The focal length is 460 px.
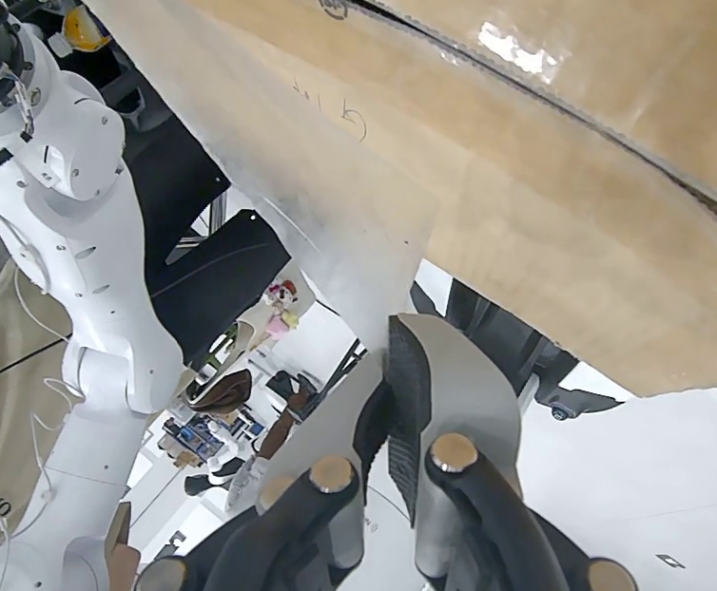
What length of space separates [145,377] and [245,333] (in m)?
0.682

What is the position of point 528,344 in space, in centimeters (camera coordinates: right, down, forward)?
(33.5, 10.7, 88.6)

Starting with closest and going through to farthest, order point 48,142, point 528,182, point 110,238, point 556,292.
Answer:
point 528,182 → point 556,292 → point 48,142 → point 110,238

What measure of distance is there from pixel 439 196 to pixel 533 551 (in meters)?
0.130

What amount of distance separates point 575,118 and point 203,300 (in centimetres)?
83.3

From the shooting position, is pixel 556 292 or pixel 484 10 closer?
pixel 484 10

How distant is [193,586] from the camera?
0.219ft

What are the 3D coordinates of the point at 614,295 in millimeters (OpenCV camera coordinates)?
(84, 1, 142)

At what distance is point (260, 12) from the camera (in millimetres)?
150

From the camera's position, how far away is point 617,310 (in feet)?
0.485

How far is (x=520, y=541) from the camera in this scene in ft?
0.213

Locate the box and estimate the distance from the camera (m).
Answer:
(618, 12), 0.074 m

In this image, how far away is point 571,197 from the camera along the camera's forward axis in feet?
0.405

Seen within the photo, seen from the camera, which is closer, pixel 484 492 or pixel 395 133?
pixel 484 492

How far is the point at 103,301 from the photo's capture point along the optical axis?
0.449 metres

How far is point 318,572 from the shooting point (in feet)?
0.246

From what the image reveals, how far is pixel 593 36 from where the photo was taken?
3.10 inches
